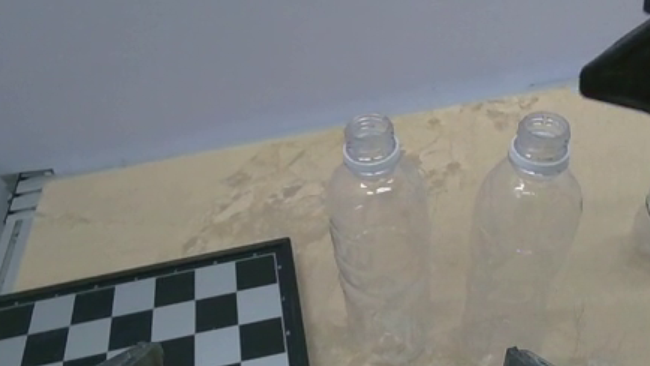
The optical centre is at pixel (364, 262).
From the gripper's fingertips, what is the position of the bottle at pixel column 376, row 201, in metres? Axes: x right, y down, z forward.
(0.015, -0.059, 0.186)

